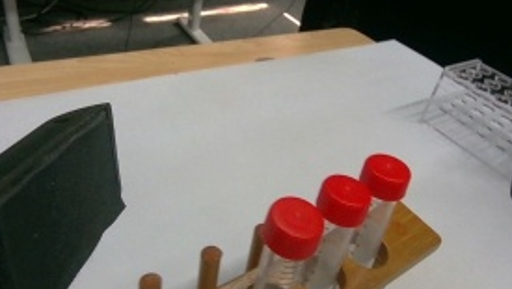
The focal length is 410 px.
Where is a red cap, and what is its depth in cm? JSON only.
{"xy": [293, 230], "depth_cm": 13.7}
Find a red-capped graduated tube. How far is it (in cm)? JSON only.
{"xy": [345, 192], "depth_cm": 15.9}
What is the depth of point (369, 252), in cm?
19.1
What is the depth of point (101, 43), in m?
1.715
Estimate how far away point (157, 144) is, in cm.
35.5
